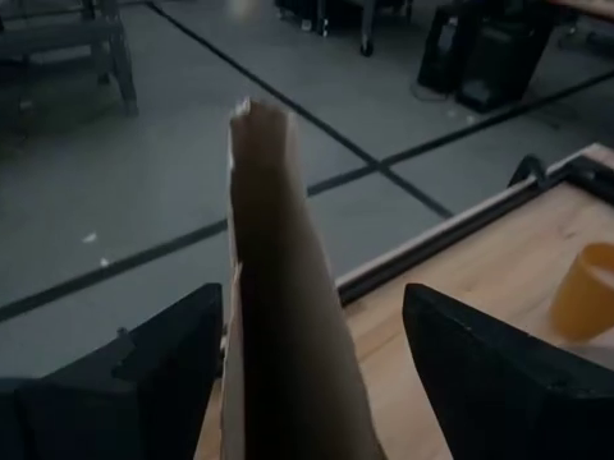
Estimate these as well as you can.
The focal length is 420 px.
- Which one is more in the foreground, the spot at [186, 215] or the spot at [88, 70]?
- The spot at [186, 215].
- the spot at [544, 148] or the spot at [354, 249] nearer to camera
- The spot at [354, 249].
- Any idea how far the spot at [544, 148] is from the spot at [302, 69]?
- 6.1 feet.
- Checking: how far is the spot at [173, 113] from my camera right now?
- 8.1 feet.
